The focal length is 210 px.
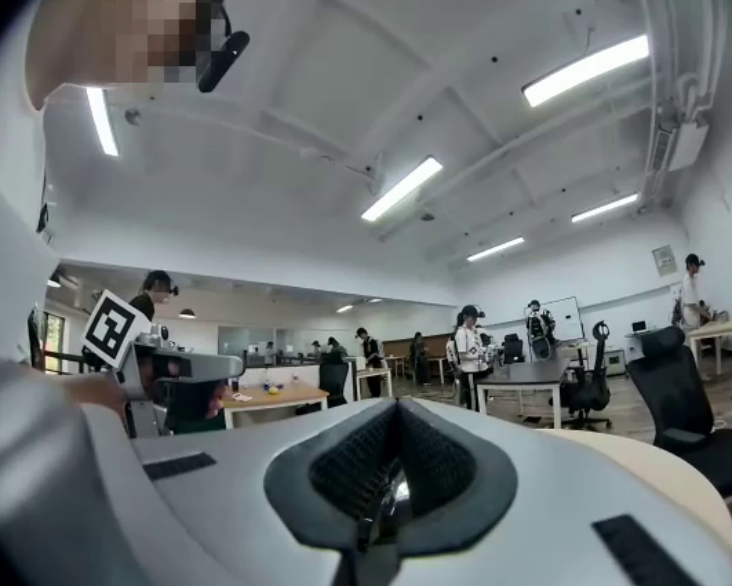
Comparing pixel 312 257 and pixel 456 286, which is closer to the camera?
pixel 312 257

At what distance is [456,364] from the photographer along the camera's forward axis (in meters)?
2.17

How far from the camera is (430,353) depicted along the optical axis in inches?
259.16

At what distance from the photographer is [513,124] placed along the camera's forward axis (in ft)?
6.05

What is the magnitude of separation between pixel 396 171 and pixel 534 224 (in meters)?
3.28

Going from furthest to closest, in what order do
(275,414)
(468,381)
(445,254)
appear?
(445,254)
(275,414)
(468,381)

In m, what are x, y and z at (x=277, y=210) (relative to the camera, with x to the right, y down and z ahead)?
(-1.532, -1.403, 3.378)

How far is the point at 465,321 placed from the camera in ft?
7.10

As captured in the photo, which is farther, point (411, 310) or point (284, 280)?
point (411, 310)

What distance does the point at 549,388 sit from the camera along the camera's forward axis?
3.934 feet

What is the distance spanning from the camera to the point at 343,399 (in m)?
2.63

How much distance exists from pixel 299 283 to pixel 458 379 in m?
2.68

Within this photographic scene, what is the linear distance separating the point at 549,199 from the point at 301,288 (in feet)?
15.66

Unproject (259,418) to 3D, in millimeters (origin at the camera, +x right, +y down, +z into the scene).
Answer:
(-1496, 1686, 2494)

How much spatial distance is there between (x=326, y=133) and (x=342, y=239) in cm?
194.4

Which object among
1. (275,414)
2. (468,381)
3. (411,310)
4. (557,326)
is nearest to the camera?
(468,381)

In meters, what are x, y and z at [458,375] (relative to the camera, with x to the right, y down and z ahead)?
(1.045, 0.963, 2.140)

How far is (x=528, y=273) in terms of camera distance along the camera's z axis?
13.456ft

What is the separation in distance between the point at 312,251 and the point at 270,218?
881 mm

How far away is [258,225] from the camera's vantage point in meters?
3.12

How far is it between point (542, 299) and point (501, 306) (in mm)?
1087

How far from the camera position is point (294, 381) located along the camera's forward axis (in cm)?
284.9

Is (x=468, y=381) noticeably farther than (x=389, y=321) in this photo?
No
